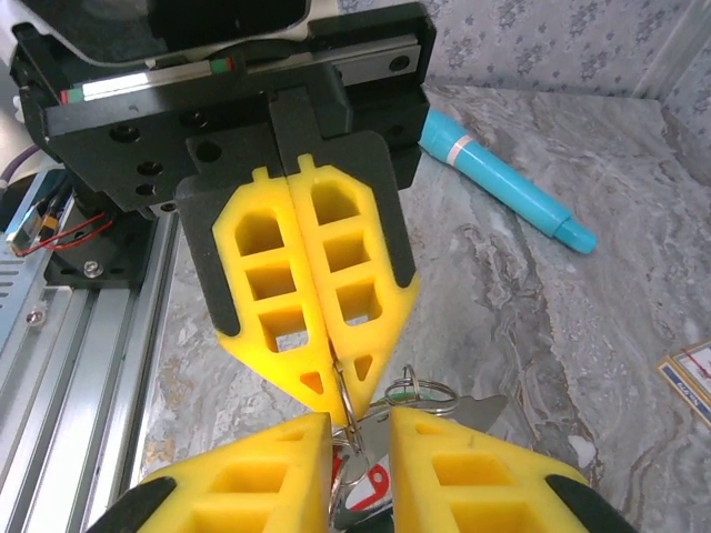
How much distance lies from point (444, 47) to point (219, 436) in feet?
2.006

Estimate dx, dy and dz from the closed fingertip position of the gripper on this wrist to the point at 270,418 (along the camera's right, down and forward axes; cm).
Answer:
(-5.8, 6.5, 19.3)

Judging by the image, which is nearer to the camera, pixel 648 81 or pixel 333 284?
pixel 333 284

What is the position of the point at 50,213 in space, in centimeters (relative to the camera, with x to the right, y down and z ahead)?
(-26.5, -4.6, 37.2)

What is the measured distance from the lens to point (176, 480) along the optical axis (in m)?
0.064

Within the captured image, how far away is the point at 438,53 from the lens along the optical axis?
2.135ft

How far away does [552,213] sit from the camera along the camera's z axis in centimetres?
42.5

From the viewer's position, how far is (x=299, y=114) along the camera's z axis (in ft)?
0.339

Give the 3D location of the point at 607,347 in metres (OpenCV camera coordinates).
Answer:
(0.210, 0.067, 0.362)

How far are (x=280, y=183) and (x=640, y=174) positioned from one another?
1.952ft

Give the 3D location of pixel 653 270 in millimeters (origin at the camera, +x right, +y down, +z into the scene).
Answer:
(299, 3, 432)

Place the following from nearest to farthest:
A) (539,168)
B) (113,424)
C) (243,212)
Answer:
(243,212) < (113,424) < (539,168)

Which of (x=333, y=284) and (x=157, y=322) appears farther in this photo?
(x=157, y=322)

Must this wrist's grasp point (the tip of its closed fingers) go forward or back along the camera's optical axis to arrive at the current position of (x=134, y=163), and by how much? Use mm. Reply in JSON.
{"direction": "forward", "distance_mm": 20}

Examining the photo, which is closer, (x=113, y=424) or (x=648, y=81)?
(x=113, y=424)

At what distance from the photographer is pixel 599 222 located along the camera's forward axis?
47.1 cm

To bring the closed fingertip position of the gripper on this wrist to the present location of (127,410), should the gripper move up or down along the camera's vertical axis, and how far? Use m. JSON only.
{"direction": "down", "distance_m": 0.057}

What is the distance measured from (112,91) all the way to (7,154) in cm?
42.7

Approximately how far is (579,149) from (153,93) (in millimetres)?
592

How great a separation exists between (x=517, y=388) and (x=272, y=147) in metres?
0.287

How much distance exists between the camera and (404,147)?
152mm

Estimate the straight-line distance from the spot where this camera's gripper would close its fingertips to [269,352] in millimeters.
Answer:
28

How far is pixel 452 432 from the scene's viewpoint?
7.8 cm

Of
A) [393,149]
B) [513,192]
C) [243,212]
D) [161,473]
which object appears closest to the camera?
[161,473]

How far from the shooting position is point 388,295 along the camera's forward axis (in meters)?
0.105

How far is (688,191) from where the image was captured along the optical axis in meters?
0.538

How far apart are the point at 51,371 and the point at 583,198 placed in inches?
20.96
